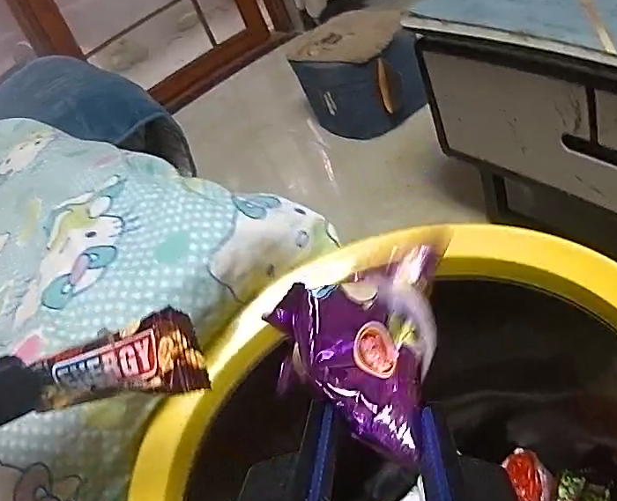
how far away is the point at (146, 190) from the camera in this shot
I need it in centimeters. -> 31.8 cm
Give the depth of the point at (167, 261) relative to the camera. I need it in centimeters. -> 26.4 cm
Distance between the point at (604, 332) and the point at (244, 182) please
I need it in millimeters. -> 1263 mm
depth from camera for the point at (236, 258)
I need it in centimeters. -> 27.6 cm
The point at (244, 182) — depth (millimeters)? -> 1432 mm
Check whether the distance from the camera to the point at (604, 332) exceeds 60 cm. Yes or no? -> No
